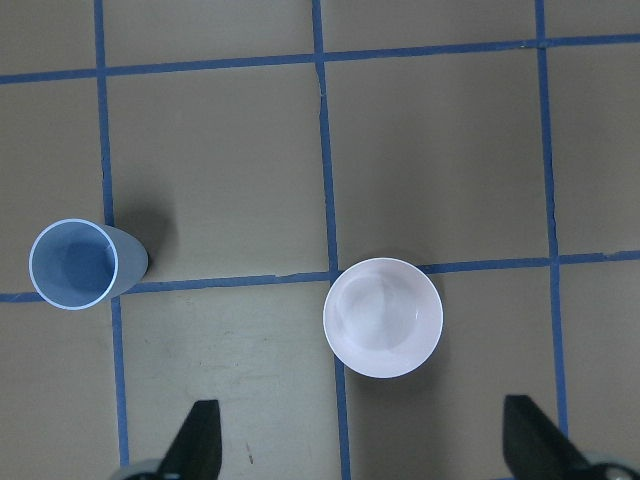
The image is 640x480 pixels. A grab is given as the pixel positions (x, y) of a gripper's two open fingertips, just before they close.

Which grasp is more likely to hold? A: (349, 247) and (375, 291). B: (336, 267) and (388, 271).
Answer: A

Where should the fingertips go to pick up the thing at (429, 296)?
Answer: [[391, 309], [456, 308]]

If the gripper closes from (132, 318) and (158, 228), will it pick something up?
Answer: No

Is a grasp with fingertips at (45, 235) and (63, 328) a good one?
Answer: No

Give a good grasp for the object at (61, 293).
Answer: [[75, 214], [93, 309]]

